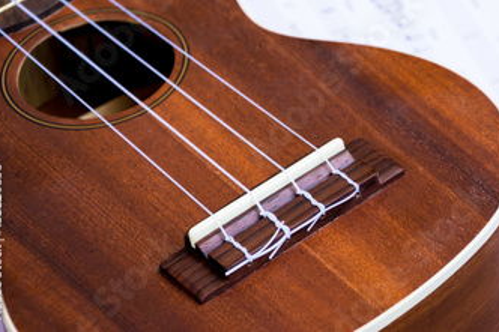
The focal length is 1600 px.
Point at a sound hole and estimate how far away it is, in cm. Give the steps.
Pixel: (92, 75)
Opposite edges: (18, 87), (173, 51)
Size in pixels = sqrt((173 - 18)**2 + (87 - 51)**2) = 159 px
Actual size ~ 4.9 cm
Distance = focal length * actual size / size in pixels = 1600 * 4.9 / 159 = 49.3 cm
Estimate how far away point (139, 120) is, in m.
0.459
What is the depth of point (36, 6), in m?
0.490
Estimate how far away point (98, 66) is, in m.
0.492
